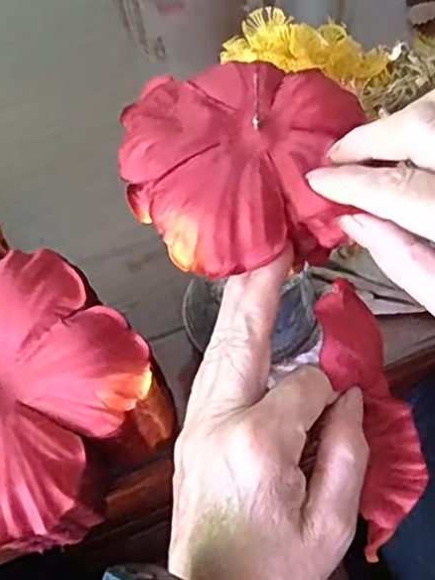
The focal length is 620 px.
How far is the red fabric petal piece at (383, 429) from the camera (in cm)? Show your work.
Endpoints: (340, 278), (399, 526)
Actual size ≈ 11.3 cm
Size in pixels = sqrt((399 - 340)^2 + (526 - 278)^2) = 255 px
Depth = focal length * actual size / size in pixels = 620 * 11.3 / 255 = 27.5 cm
